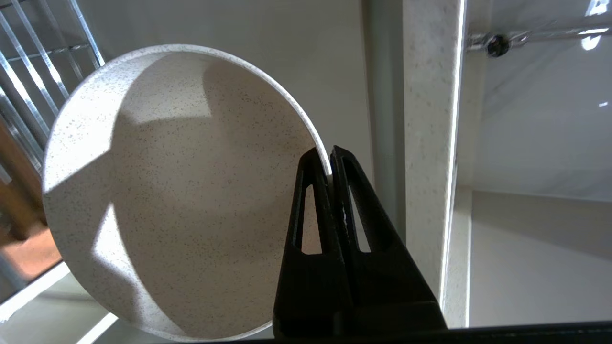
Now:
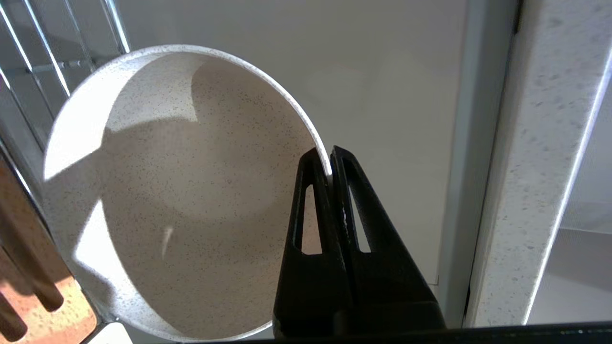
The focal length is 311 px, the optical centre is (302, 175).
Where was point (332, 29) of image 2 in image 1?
[257, 14]
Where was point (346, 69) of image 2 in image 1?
[273, 46]
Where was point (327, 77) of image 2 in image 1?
[260, 54]
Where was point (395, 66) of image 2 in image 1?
[307, 41]
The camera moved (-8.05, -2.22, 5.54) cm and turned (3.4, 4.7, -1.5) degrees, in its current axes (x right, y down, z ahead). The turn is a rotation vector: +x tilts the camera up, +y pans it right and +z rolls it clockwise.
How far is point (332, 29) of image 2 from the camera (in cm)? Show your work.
In image 1: (257, 14)
Lens distortion: small
Corrected for the turn = (257, 14) rotated by (-3.4, -4.7, 1.5) degrees = (236, 33)
Shift in x = 236 - 332 = -96 px
Pixels from centre = 236 - 302 = -66 px
Depth = (focal length * move right - pixels from centre * move ahead) / shift = (311 * (-8.05) - (-66) * 5.54) / (-96) = (-2503.55 - (-365.64)) / (-96) = -2137.91 / (-96) = 22.3 cm
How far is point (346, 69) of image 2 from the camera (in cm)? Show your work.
In image 1: (273, 46)
Lens distortion: small
Corrected for the turn = (273, 46) rotated by (-3.4, -4.7, 1.5) degrees = (251, 65)
Shift in x = 251 - 346 = -95 px
Pixels from centre = 251 - 302 = -51 px
Depth = (focal length * move right - pixels from centre * move ahead) / shift = (311 * (-8.05) - (-51) * 5.54) / (-95) = (-2503.55 - (-282.54)) / (-95) = -2221.01 / (-95) = 23.4 cm
